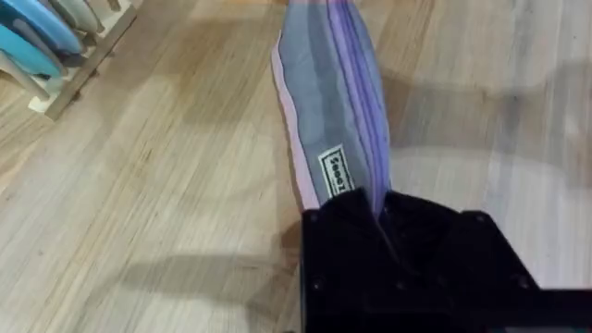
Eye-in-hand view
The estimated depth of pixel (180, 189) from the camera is 11 in.
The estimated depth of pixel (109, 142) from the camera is 11 in.
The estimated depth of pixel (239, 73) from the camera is 12 in.
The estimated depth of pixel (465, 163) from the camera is 12 in.
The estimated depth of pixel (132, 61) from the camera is 12 in.
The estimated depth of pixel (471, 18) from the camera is 15 in.
